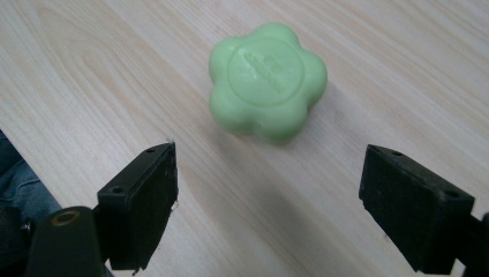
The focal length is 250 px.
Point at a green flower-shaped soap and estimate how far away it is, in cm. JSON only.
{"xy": [269, 75], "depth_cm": 12.6}
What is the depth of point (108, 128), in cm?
16.0
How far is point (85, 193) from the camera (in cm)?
15.1
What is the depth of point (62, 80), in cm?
16.8
